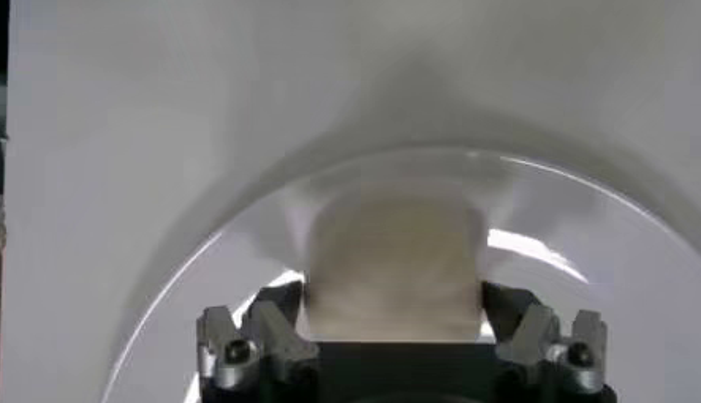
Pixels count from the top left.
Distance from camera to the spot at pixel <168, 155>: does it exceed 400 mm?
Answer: nope
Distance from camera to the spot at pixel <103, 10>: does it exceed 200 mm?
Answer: yep
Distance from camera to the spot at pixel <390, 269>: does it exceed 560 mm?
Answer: nope
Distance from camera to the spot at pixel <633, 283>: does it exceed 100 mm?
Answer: yep
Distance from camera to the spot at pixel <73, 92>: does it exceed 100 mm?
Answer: yep
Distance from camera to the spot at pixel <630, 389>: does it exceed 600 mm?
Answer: nope
